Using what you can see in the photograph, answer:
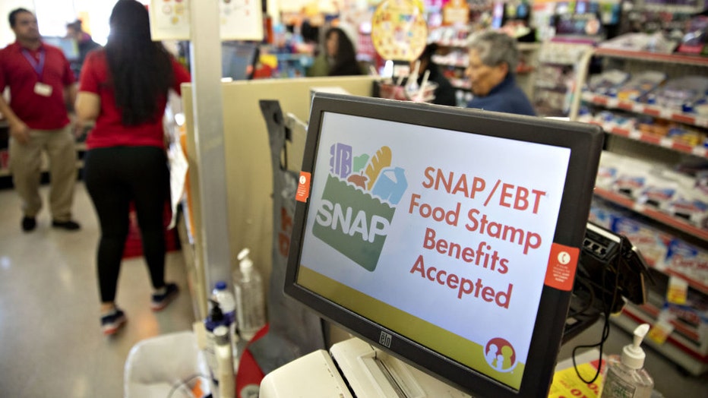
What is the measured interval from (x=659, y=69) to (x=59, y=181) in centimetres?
480

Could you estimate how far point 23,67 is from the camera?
3455 mm

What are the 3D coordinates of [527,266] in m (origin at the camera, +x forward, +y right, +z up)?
(0.63, 0.25, -0.10)

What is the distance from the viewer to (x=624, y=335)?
283 centimetres

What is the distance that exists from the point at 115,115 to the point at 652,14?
3582 mm

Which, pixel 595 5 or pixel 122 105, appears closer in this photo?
pixel 122 105

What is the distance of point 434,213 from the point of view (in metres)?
0.73

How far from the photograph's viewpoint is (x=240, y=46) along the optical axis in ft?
8.55

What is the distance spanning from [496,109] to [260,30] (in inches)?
49.8

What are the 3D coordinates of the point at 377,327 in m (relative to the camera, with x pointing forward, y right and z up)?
(0.79, 0.04, -0.23)

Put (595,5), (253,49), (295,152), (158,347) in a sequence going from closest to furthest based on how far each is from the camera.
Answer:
1. (295,152)
2. (158,347)
3. (253,49)
4. (595,5)

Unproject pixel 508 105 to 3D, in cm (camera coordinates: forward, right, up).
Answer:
(240, 83, 50)

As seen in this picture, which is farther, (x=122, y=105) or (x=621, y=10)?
(x=621, y=10)

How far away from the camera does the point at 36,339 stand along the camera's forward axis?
252cm

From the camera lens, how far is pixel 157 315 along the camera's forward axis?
2762 millimetres

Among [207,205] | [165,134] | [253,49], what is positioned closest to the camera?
[207,205]

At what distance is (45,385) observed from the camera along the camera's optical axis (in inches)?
85.7

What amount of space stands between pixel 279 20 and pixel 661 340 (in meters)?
7.22

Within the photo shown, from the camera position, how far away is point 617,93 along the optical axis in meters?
2.88

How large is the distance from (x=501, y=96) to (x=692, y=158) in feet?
4.52

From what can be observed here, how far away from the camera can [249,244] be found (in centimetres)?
192

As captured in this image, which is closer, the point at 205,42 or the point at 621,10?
the point at 205,42

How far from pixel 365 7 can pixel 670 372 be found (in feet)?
20.4
